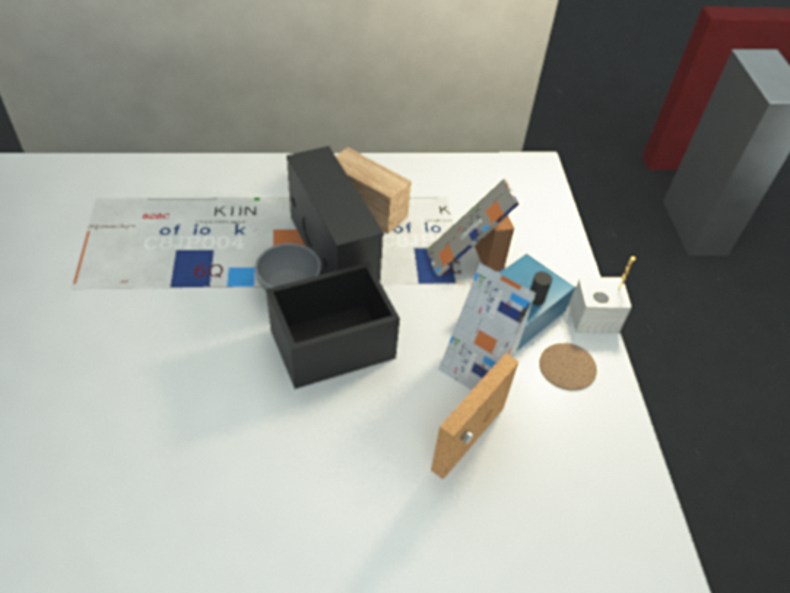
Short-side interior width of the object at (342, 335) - 10cm
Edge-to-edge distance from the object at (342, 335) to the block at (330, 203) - 1cm
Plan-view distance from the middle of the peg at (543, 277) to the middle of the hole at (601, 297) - 10cm
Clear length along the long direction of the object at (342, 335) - 14cm
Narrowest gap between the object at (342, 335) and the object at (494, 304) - 6cm
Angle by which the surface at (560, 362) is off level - 0°
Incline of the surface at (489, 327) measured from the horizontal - 69°
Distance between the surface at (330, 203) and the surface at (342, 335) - 22cm
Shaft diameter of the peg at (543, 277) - 3cm
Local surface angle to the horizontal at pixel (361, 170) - 1°
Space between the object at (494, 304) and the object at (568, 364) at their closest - 4cm
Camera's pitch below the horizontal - 48°
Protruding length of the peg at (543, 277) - 4cm
